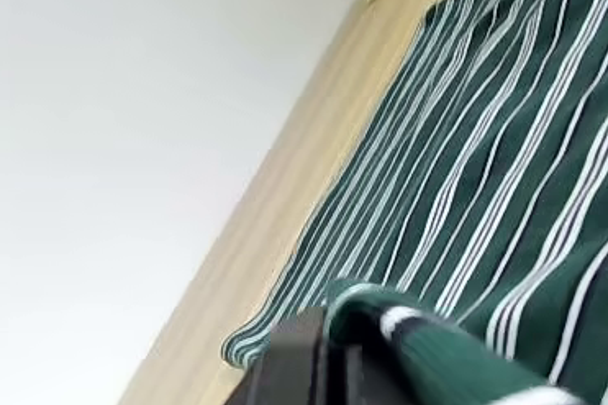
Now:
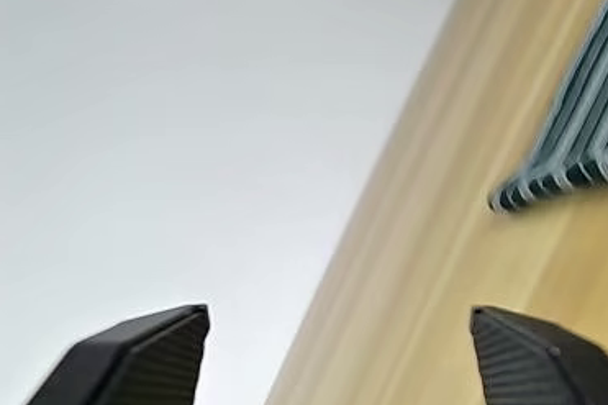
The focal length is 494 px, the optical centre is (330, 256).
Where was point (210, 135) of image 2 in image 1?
out of view
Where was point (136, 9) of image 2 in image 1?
out of view
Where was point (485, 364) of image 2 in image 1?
on the gripper
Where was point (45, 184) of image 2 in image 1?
out of view
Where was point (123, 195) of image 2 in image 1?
out of view
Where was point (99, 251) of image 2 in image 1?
out of view
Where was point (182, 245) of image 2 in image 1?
out of view
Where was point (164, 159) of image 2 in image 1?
out of view
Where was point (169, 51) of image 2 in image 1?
out of view
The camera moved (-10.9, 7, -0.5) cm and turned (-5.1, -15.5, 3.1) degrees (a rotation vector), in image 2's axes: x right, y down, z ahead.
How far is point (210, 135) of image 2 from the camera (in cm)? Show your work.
In image 1: out of view, so can't triangulate
Depth by eye ≈ 66.0 cm
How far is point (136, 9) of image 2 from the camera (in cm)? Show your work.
In image 1: out of view, so can't triangulate
Depth by eye ≈ 64.2 cm
